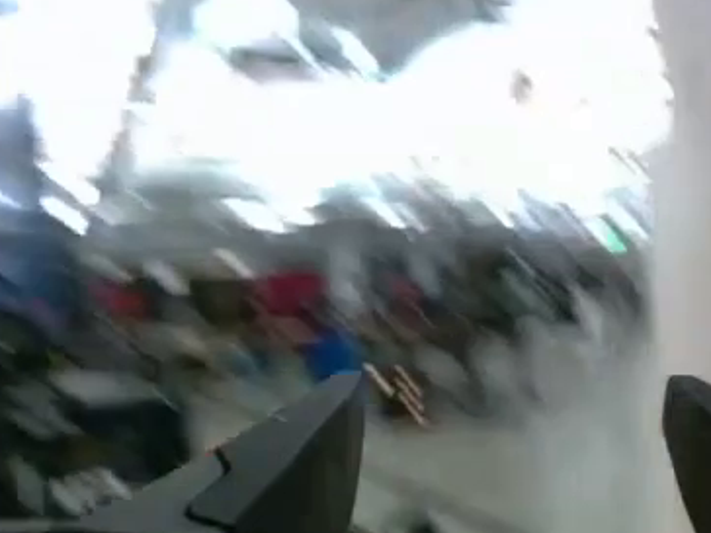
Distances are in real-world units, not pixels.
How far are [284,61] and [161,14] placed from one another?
739 millimetres

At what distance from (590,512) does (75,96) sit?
3768 mm

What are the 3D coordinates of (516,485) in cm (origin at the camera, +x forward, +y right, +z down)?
(342.9, 90.3, 122.8)

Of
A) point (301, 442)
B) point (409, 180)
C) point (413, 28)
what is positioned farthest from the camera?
point (409, 180)

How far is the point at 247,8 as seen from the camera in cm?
399.1

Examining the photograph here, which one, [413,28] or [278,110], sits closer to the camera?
[413,28]

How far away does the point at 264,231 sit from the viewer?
430.7 centimetres

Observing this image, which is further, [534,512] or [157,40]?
[157,40]

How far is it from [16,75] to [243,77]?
125.0cm

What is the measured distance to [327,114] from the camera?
165.74 inches

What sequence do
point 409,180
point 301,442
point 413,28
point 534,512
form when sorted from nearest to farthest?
point 301,442 < point 534,512 < point 413,28 < point 409,180

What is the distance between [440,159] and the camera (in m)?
3.92

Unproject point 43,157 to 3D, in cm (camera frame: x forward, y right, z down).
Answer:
(413.9, -183.1, -64.7)

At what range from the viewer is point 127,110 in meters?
4.19

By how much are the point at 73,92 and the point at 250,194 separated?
1.16 meters

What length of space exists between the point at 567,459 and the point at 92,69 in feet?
11.89

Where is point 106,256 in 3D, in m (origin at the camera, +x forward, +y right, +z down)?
(4.339, -1.558, -0.055)

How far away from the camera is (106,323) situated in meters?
4.34

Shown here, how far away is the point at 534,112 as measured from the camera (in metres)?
3.70

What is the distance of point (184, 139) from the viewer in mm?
4287

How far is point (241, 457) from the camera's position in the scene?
77 millimetres

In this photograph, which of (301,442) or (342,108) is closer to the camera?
(301,442)

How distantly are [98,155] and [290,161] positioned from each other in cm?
115.0
